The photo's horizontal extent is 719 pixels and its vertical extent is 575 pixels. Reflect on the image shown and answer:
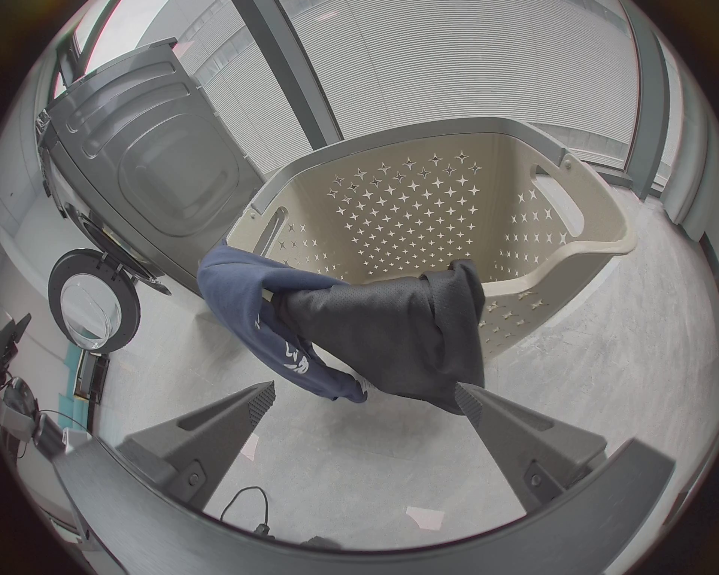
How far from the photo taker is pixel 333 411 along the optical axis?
387mm

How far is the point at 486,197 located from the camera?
271mm

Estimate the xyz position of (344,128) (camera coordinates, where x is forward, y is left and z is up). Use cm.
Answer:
(68.7, 6.5, 68.1)

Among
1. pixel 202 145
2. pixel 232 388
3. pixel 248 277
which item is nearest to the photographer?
pixel 248 277

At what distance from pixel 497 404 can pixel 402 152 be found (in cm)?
31.5

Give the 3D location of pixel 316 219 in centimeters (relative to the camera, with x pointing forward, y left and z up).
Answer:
(35.0, 8.1, 12.7)

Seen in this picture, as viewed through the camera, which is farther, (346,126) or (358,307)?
(346,126)

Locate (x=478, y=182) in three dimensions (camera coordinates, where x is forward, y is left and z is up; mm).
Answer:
(258, -190, 167)

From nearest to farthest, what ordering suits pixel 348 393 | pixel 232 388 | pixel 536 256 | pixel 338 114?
1. pixel 536 256
2. pixel 348 393
3. pixel 232 388
4. pixel 338 114

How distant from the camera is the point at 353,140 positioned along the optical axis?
0.249m

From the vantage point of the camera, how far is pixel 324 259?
390 millimetres

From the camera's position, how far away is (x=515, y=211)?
0.762 ft

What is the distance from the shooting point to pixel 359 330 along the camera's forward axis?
14.1cm

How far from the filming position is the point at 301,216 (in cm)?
32.3

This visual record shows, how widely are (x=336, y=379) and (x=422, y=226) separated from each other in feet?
1.024

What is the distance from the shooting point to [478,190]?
0.269m

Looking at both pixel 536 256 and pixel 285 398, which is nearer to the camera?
pixel 536 256

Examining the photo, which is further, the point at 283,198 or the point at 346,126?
the point at 346,126

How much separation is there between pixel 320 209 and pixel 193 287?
339 mm

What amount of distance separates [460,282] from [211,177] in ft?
1.860

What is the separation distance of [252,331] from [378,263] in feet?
1.285

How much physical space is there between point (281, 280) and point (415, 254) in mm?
364

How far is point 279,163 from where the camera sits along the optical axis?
0.862 metres
